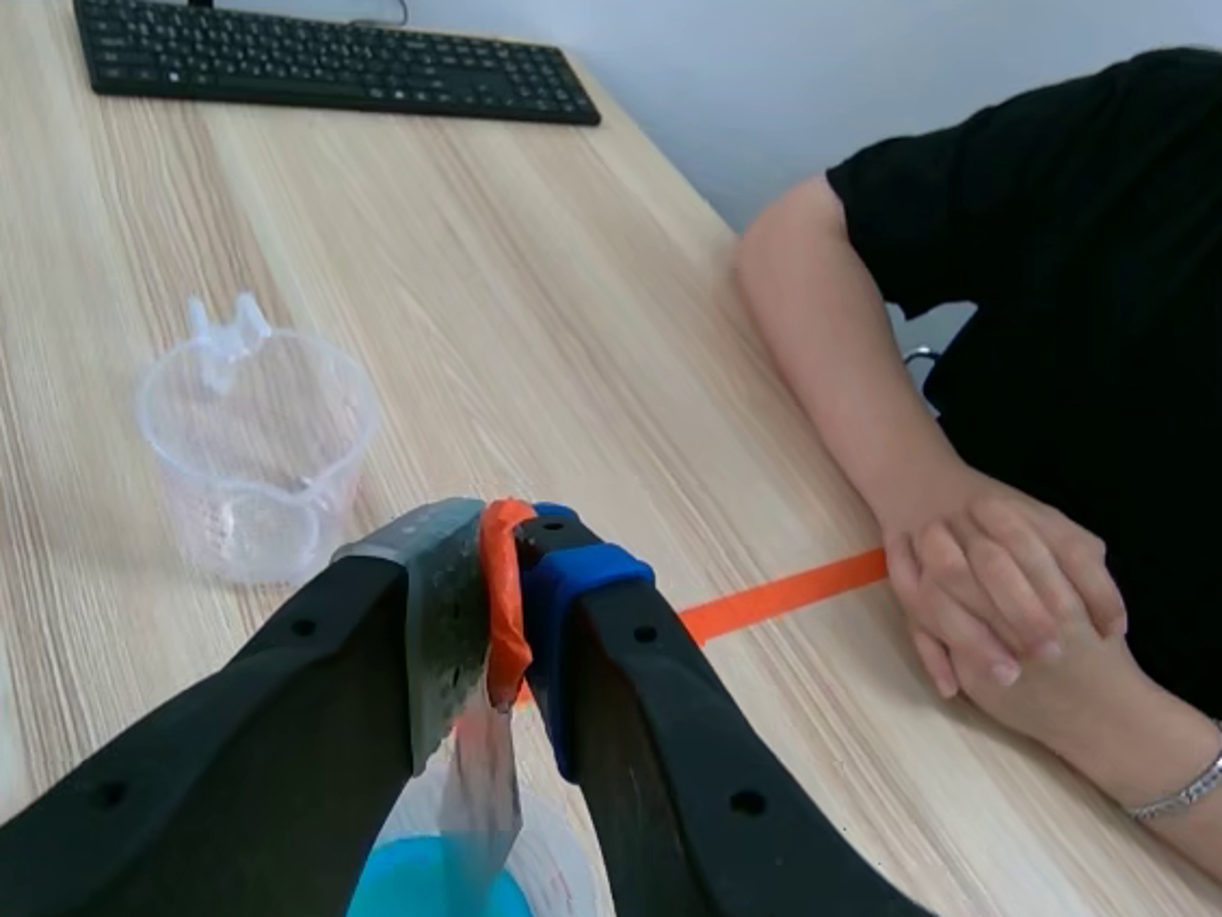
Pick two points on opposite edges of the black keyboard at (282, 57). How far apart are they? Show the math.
Actual size ≈ 41.0 cm
Opposite edges: (82, 45), (574, 76)
Size in pixels = sqrt((574 - 82)^2 + (76 - 45)^2) = 493 px
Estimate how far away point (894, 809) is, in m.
0.41
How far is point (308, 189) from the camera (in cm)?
59.2
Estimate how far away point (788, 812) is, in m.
0.07
